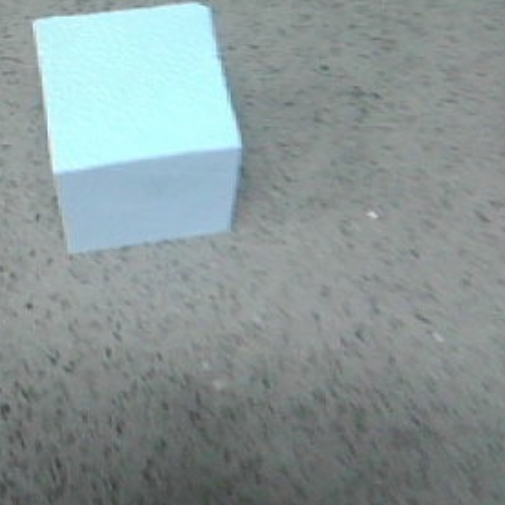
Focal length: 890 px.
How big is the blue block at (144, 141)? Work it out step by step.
Actual span ≈ 8.1 cm
Edges: (127, 11), (157, 239)
Span in the image = √((157 − 127)² + (239 − 11)²) = 230 px
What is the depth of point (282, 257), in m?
0.328
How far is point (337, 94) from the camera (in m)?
0.366
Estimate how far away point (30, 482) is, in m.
0.284
